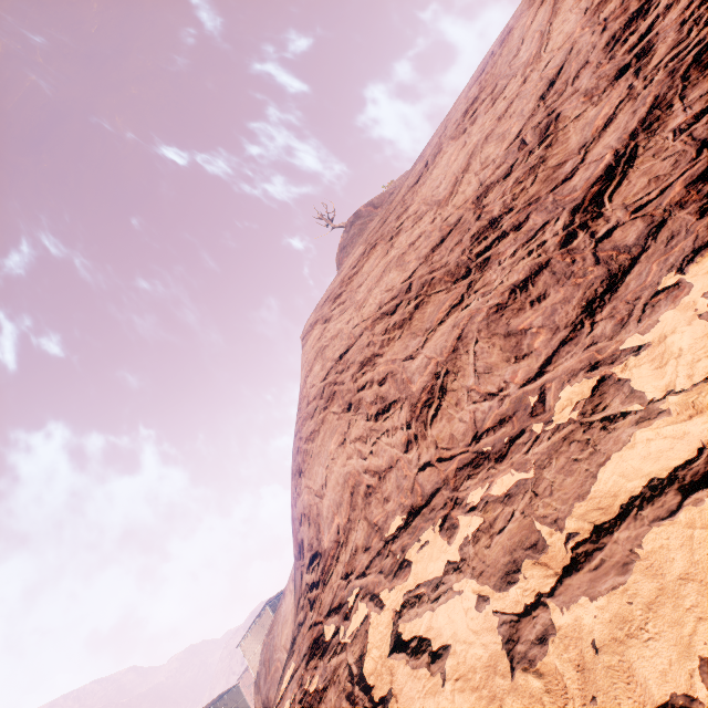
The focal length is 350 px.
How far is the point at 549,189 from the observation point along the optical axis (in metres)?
4.66

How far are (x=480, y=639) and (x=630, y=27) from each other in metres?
7.19

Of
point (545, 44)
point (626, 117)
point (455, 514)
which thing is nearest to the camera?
point (455, 514)

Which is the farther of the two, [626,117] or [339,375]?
[339,375]

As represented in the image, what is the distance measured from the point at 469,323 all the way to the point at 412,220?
208 inches

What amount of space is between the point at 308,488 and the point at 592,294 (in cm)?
576

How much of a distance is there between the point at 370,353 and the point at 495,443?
388cm

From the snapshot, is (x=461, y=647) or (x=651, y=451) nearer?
(x=651, y=451)

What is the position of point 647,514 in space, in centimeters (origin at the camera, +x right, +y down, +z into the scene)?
(125, 68, 150)

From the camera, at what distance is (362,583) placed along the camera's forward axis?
400 centimetres

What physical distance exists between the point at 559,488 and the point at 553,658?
0.93m

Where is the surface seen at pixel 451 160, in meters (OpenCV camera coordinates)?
(2.36, -4.66, 8.55)

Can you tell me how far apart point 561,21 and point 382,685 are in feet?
32.7

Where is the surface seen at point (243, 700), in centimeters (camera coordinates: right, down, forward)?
(-1774, 5590, 5706)

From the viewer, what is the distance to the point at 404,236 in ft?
29.1

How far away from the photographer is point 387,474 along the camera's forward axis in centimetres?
482

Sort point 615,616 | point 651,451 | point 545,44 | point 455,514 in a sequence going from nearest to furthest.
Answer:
point 615,616 < point 651,451 < point 455,514 < point 545,44

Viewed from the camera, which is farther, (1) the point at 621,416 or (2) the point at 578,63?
(2) the point at 578,63

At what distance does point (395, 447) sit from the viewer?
4.90 metres

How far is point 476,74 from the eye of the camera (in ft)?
32.8

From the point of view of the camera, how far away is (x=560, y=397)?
280 cm

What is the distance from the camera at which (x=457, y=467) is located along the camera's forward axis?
141 inches

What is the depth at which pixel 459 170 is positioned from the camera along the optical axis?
789 cm
